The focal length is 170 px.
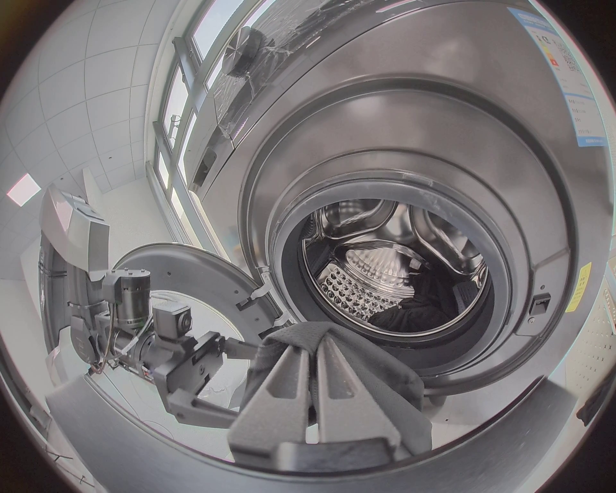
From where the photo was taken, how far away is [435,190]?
9.9 cm

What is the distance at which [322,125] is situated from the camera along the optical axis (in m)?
0.122

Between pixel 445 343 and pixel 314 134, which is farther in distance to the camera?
pixel 445 343

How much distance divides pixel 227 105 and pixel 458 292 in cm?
56.4

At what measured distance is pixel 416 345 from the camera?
0.795 ft

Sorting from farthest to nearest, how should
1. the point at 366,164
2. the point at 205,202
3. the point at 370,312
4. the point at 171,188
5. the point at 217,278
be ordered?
the point at 171,188 > the point at 370,312 > the point at 205,202 > the point at 217,278 > the point at 366,164

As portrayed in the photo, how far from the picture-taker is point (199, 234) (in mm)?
2259

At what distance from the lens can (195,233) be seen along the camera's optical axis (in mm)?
2307

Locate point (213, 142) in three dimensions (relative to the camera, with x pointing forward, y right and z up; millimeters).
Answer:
(191, -131, 144)

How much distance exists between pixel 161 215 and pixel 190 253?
12.223 feet

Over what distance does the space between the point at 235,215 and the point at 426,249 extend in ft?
1.458

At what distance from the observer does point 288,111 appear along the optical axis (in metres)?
0.124

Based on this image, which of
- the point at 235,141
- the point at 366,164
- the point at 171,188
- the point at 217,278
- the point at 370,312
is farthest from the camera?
the point at 171,188

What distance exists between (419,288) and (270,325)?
1.288ft

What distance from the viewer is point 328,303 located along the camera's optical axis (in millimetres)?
352

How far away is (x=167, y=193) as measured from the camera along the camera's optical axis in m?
2.606

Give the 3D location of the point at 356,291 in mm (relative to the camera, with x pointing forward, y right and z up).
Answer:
(527, 160, -150)

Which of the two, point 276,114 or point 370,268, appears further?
point 370,268

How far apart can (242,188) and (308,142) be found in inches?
4.73

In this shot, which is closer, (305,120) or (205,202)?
(305,120)

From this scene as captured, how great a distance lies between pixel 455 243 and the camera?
13.19 inches

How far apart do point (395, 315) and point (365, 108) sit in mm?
445

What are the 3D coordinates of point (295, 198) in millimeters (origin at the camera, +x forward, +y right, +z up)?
(179, -13, 52)
